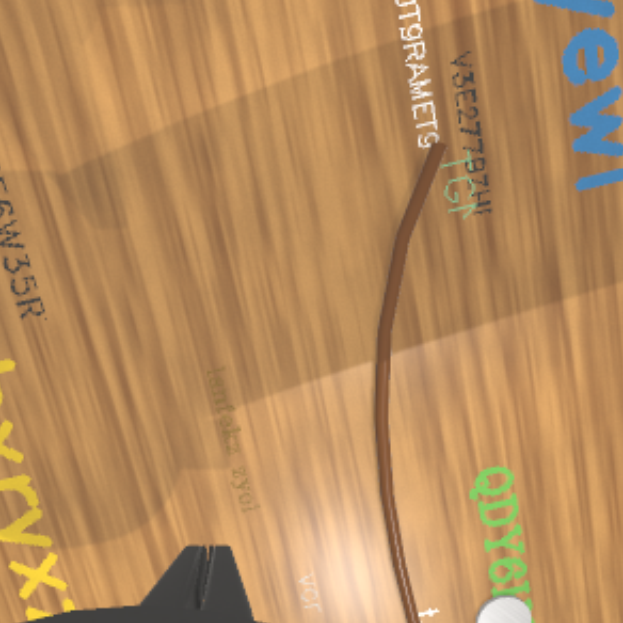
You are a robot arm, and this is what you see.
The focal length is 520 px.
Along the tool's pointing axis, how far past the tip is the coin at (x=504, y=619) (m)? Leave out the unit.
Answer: 0.096
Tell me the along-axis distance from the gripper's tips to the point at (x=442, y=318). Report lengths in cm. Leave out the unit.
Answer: 9.5
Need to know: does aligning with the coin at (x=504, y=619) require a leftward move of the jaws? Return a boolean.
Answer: false
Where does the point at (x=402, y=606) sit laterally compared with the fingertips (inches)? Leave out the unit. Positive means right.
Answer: +3.1
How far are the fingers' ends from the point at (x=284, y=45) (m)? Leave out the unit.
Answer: 0.174
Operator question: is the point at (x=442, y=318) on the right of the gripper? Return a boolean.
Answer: true
